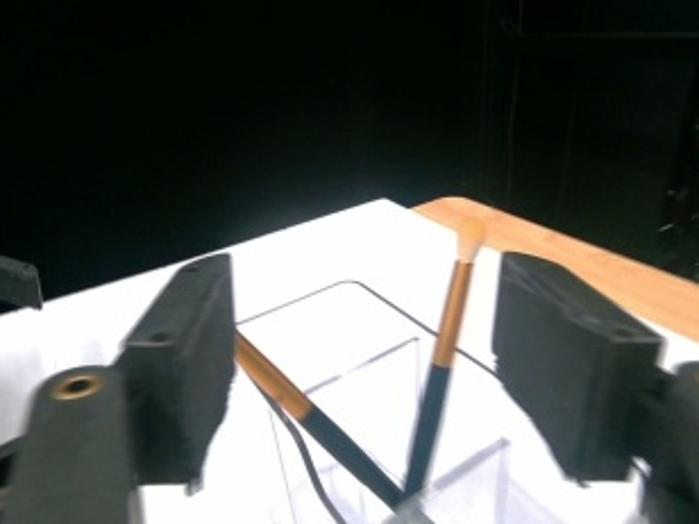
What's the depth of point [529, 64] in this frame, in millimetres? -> Around 1267mm.
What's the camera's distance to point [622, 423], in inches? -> Roughly 2.9in from the viewpoint.
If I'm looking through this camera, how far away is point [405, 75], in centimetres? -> About 114.8cm from the camera.
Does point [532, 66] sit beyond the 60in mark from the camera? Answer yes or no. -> No.
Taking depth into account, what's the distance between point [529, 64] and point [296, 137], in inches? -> Looks like 26.2in.
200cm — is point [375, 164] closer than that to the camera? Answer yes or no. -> Yes.
